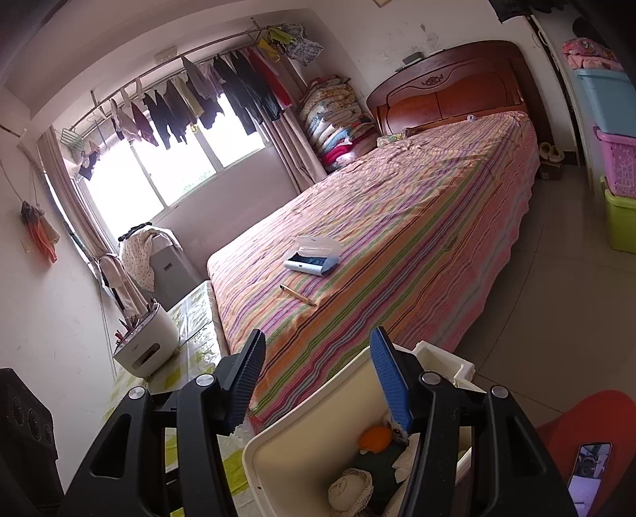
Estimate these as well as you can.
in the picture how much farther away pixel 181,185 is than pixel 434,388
The depth gap between pixel 434,388 and the farther pixel 181,185 is 232.2 centimetres.
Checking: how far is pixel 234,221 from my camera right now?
From the viewpoint of this photo, pixel 234,221 is 272.7 centimetres away.
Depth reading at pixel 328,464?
As far as I can tell, pixel 328,464 is 25.4 centimetres from the camera.
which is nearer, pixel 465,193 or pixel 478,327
From the camera's viewpoint, the closer of pixel 465,193 and pixel 478,327 is pixel 465,193.
